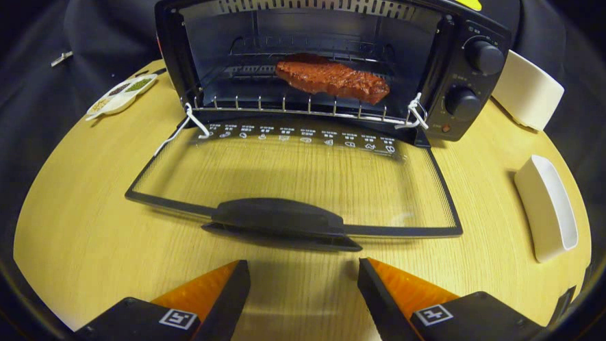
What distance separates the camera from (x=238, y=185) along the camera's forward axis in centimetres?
19.8

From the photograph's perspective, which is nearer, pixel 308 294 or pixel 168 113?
pixel 308 294

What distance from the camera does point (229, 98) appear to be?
24.1cm

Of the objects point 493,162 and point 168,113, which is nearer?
point 493,162

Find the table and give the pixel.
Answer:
(82, 241)

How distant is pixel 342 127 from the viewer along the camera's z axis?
9.85 inches

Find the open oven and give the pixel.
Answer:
[335, 56]

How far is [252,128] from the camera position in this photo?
0.252 m

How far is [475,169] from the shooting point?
0.702 feet

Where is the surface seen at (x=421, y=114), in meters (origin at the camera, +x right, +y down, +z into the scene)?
(0.118, -0.064, 0.195)

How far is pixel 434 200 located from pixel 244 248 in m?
0.174

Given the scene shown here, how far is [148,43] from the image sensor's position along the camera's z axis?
0.489 metres

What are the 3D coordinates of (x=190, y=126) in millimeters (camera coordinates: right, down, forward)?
(-136, -62, 241)

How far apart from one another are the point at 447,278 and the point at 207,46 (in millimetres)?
348

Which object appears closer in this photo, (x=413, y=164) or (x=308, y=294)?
(x=308, y=294)

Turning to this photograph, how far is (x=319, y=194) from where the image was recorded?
7.49 inches

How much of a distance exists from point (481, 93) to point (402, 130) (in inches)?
4.10

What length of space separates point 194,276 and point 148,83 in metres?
0.441

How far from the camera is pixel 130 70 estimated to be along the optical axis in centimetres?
55.1
